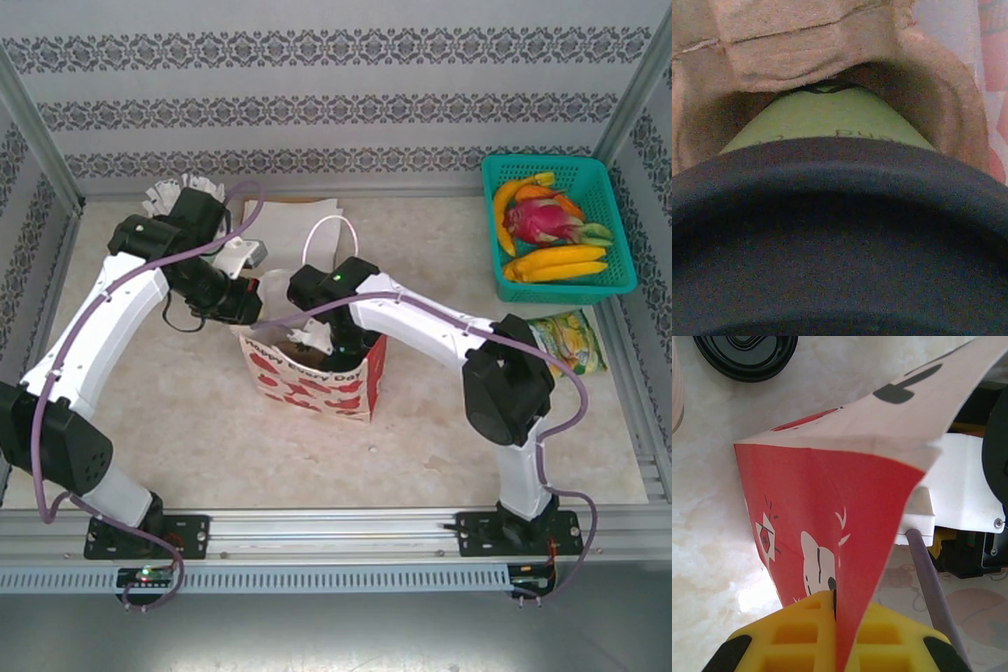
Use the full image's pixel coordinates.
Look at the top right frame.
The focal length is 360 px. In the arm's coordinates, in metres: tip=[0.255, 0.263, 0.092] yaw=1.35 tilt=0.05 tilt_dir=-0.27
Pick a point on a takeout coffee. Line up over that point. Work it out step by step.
Takeout coffee: pixel (829, 126)
Where the gripper would land: (830, 172)
Offset right in the picture ≈ -0.001 m
Offset up in the picture ≈ 0.049 m
Picture right, in the arm's axes = (cos(yaw), sin(yaw)) = (cos(1.35), sin(1.35)) = (0.219, 0.976)
Picture up, in the arm's axes = (-sin(yaw), cos(yaw)) = (-0.976, 0.219)
Move = offset right × picture right + offset up × picture up = -0.001 × (0.219, 0.976) + 0.049 × (-0.976, 0.219) = (-0.048, 0.010) m
New position = tip + move = (0.255, 0.263) + (-0.048, 0.010) = (0.207, 0.273) m
Length of the move = √((-0.048)² + 0.010²) = 0.049 m
Lined up before moving (within 0.02 m)? 0.049 ≥ 0.02, so no
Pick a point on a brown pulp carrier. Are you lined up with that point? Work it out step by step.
Brown pulp carrier: pixel (801, 9)
Where the gripper would land: (830, 172)
Offset right in the picture ≈ -0.008 m
Offset up in the picture ≈ 0.069 m
Picture right, in the arm's axes = (cos(yaw), sin(yaw)) = (cos(1.35), sin(1.35)) = (0.219, 0.976)
Picture up, in the arm's axes = (-sin(yaw), cos(yaw)) = (-0.976, 0.219)
Move = offset right × picture right + offset up × picture up = -0.008 × (0.219, 0.976) + 0.069 × (-0.976, 0.219) = (-0.069, 0.007) m
New position = tip + move = (0.255, 0.263) + (-0.069, 0.007) = (0.186, 0.270) m
Length of the move = √((-0.069)² + 0.007²) = 0.069 m
Lined up (within 0.02 m)? 0.069 ≥ 0.02, so no
